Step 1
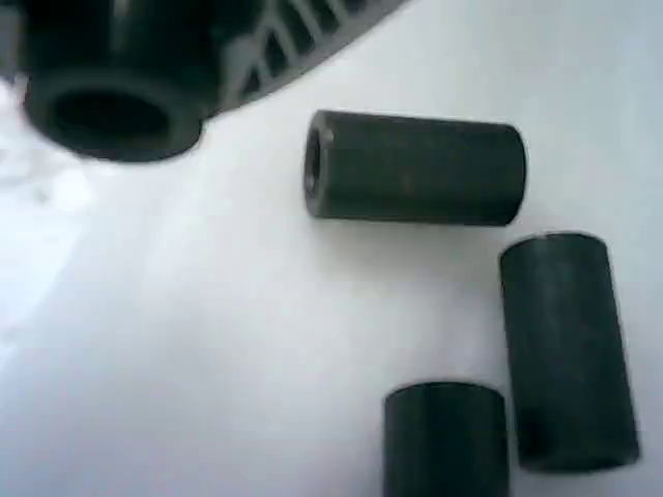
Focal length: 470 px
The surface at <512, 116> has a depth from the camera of 0.164 metres.
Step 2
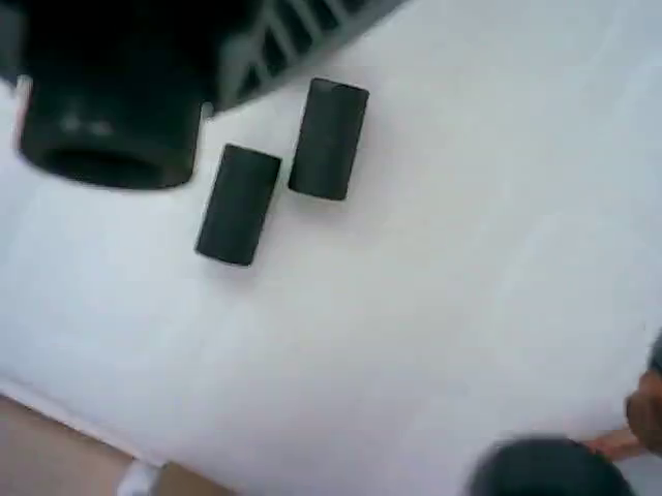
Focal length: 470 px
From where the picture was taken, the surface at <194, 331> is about 0.313 metres away.
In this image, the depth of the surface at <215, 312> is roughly 0.316 metres.
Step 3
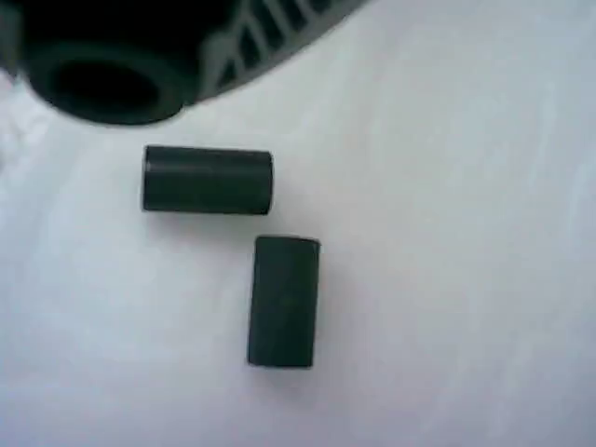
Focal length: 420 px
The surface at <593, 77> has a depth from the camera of 0.259 metres.
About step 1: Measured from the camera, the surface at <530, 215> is 0.176 metres away.
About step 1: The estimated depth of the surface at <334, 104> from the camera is 0.164 metres.
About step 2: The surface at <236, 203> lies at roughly 0.301 metres from the camera.
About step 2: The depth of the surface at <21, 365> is 0.300 metres.
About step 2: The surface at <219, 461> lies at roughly 0.298 metres from the camera.
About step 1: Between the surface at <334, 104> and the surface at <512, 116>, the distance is 0.062 metres.
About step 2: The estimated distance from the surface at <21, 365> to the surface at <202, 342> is 0.114 metres.
